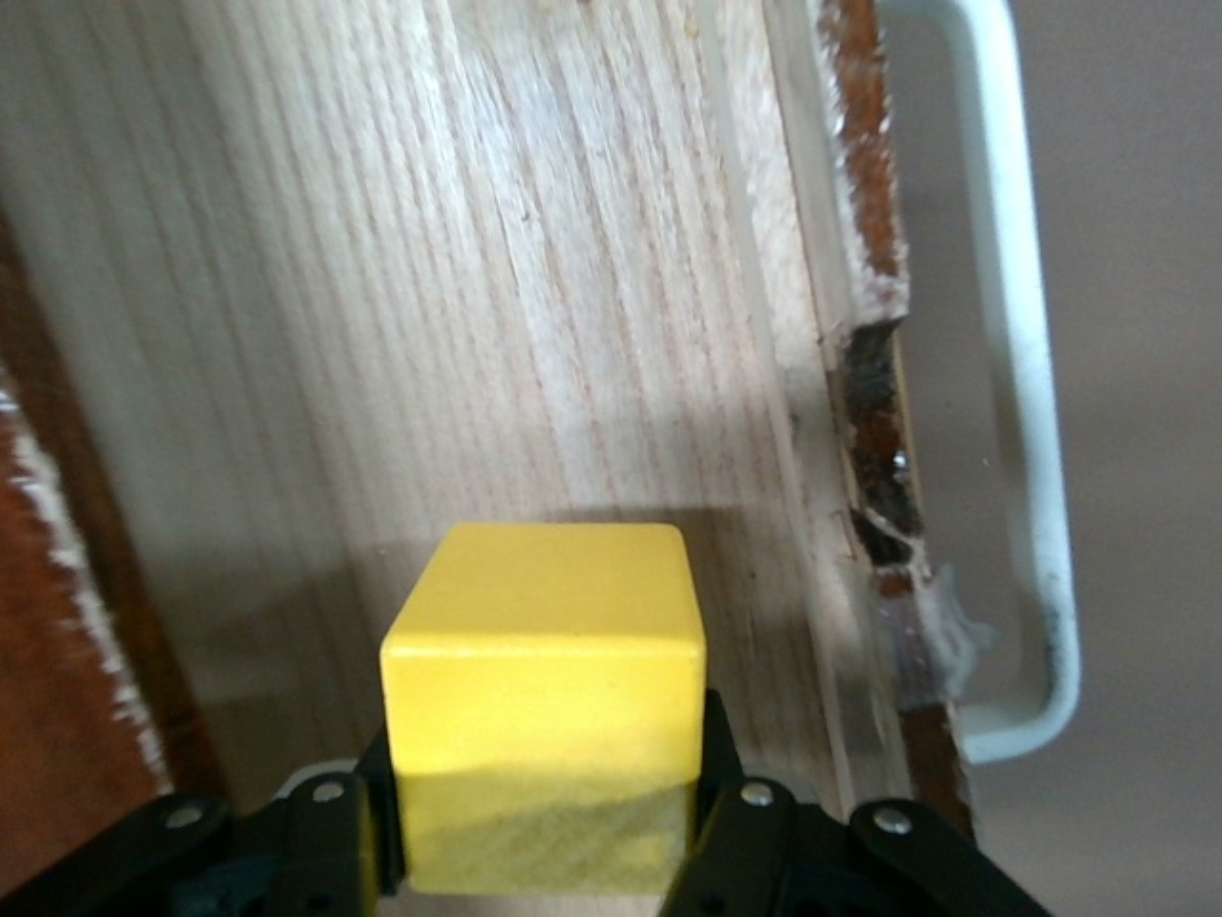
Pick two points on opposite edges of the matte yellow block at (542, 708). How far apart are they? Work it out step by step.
Actual size ~ 4.7 cm
Opposite edges: (386, 708), (701, 708)
Size in the image = 701 - 386 = 315 px
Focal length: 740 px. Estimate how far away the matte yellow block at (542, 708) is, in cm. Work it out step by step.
Depth = focal length * actual size / size in the image = 740 * 4.7 / 315 = 11.0 cm
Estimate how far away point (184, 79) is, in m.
0.187
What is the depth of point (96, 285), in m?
0.201
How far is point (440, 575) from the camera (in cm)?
13.1
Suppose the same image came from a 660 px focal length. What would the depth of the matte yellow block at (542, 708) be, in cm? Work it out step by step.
Depth = focal length * actual size / size in the image = 660 * 4.7 / 315 = 9.8 cm
